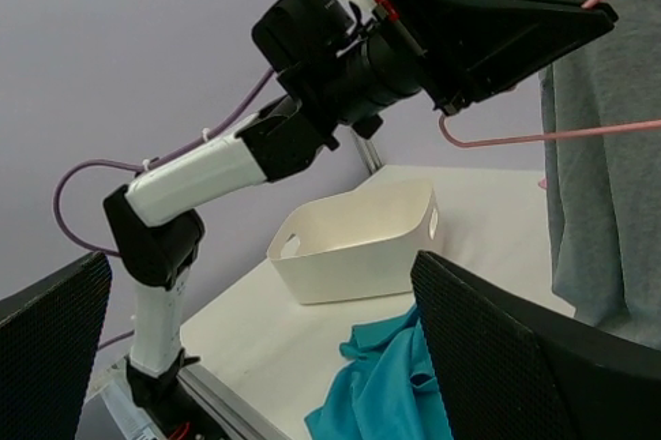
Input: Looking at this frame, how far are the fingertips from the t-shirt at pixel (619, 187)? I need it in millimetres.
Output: around 443 mm
